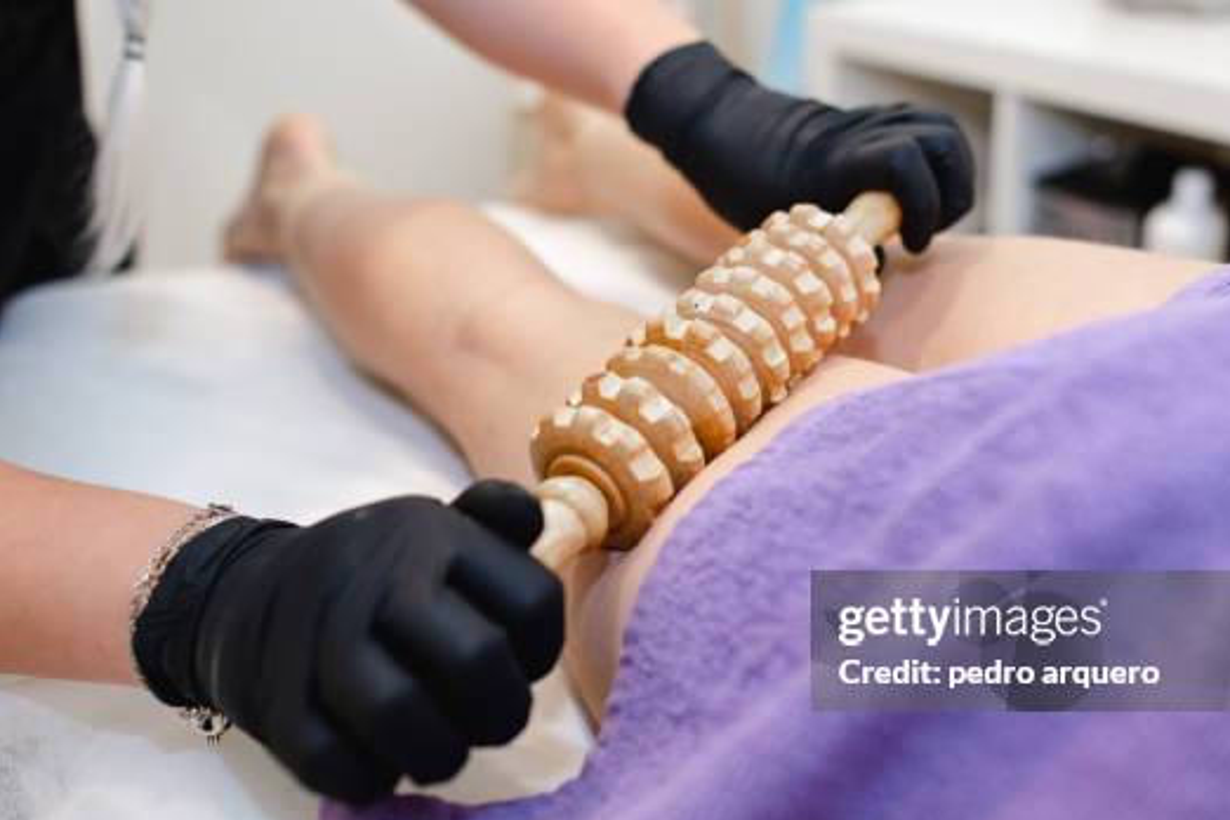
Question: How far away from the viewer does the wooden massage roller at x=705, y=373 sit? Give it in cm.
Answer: about 77.0 centimeters

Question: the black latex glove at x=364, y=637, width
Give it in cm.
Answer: about 9.3 centimeters

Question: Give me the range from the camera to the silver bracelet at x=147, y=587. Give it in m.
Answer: about 0.735 meters

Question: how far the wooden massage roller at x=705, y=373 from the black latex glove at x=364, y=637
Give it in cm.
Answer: about 17.5 centimeters

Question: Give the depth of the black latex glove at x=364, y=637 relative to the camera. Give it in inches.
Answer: about 26.2 inches

